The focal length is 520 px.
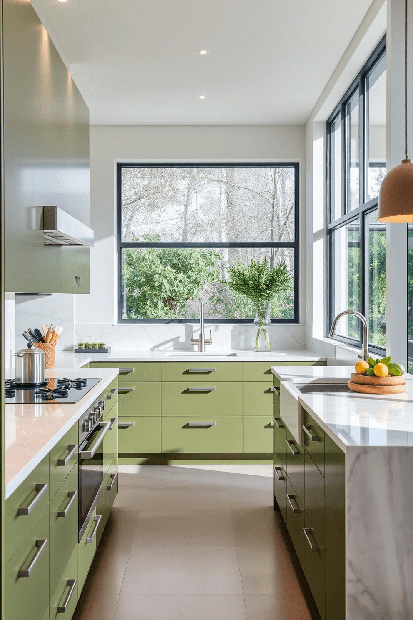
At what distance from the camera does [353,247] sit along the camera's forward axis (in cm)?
389

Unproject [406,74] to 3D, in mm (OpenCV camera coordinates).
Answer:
(908, -1067, 2359)

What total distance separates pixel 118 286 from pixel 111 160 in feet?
3.88

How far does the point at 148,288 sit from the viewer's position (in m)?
5.02

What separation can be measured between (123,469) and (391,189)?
10.2 ft

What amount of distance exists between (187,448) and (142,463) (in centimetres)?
41

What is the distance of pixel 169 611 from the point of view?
7.31 ft

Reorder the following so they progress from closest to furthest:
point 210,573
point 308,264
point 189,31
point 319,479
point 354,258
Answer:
point 319,479 < point 210,573 < point 189,31 < point 354,258 < point 308,264

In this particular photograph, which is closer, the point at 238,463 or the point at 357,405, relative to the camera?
the point at 357,405

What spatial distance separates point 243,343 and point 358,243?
1.59 metres

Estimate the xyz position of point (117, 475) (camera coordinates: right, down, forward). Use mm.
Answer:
(-609, 1130, 3559)

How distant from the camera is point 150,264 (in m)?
5.00

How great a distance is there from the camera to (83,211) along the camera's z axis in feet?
10.3

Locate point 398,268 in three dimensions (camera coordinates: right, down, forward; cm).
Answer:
(99, -21, 269)

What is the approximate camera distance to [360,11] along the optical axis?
118 inches

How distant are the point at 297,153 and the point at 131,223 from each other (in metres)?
1.71

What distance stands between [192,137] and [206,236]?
3.05ft

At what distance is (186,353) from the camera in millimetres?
4508

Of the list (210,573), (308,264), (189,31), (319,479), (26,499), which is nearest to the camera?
(26,499)

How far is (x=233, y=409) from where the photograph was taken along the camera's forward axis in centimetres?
420

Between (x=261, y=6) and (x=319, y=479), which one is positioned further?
(x=261, y=6)

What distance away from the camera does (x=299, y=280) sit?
4941 millimetres

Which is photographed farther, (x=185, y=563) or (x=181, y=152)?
(x=181, y=152)
